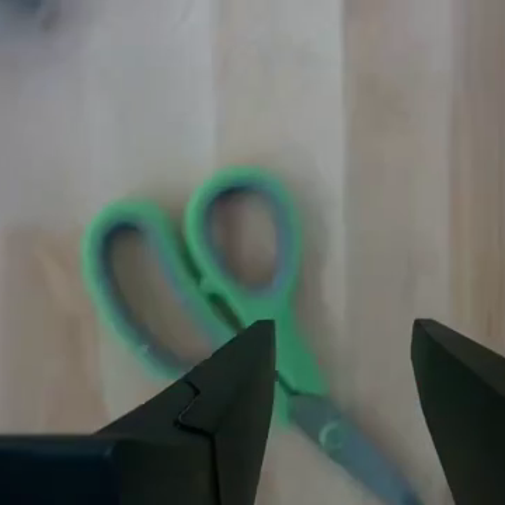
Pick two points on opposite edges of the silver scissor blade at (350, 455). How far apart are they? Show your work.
True span ≈ 1.4 cm
Edge pixels: (341, 464), (366, 440)
Span in the image = √((366 − 341)² + (464 − 440)²) = 35 px
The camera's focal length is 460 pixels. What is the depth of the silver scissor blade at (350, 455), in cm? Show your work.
Depth = focal length × true span ÷ span in the image = 460 × 1.4 ÷ 35 = 18.4 cm
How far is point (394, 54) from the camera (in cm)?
17.2
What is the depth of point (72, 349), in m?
0.16
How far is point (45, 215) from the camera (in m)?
0.15
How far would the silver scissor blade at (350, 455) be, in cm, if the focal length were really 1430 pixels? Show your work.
Depth = focal length × true span ÷ span in the image = 1430 × 1.4 ÷ 35 = 57.2 cm
